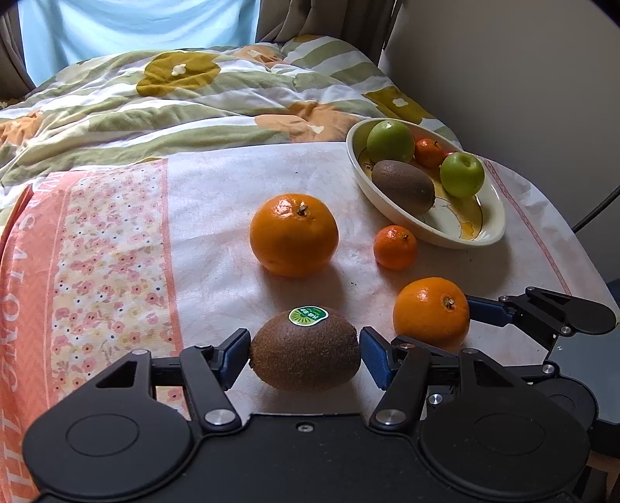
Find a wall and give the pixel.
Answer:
(523, 77)

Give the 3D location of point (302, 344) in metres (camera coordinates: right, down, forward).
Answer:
(-0.001, 0.036, 0.134)

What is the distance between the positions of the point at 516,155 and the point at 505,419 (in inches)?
40.11

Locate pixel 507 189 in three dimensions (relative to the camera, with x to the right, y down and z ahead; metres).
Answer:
(0.324, -0.127, 0.367)

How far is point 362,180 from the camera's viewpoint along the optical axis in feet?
0.798

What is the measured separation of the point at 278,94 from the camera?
0.663m

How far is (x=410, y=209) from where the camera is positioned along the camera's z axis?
0.252 m

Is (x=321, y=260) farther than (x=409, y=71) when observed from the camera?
No

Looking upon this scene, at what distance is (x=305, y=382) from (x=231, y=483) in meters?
0.092

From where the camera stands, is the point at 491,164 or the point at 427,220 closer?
the point at 427,220

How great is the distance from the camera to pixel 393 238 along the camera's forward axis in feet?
0.712

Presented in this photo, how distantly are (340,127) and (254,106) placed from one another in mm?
225

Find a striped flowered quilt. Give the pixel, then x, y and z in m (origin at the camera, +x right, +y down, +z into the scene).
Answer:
(174, 97), at (-0.349, -0.459, 0.617)

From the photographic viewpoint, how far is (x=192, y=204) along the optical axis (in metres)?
0.235

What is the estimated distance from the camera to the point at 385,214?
0.820ft

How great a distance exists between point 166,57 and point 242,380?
976 mm

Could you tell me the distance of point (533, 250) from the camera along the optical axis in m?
0.305

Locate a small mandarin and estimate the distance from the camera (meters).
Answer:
(395, 248), 0.216 meters

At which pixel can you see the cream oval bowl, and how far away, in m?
[492, 236], 0.241 m

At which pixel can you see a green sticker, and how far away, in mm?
(308, 315), 147 mm

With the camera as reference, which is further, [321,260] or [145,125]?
[145,125]

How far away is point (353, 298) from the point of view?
0.708ft
